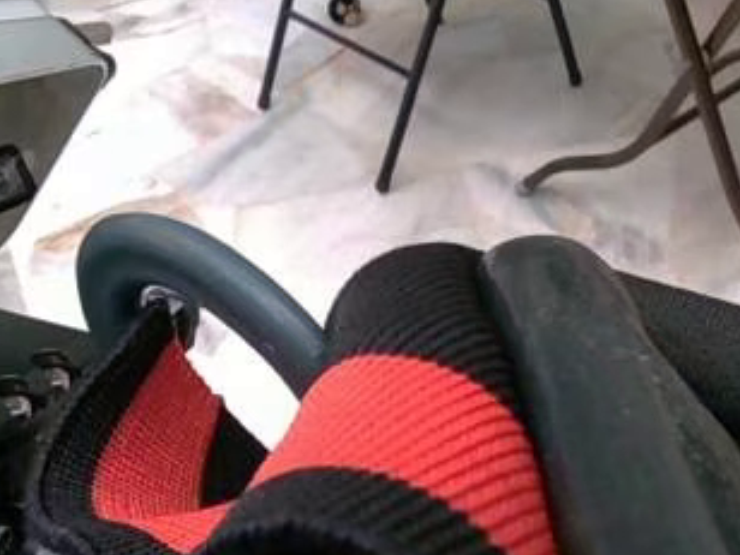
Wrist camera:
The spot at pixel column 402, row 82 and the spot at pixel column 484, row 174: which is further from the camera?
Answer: spot at pixel column 402, row 82
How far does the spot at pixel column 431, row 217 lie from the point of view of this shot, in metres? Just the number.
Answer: 1.2
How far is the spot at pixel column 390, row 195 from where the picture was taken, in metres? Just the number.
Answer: 1.2
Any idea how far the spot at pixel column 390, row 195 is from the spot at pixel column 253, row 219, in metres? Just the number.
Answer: 0.2
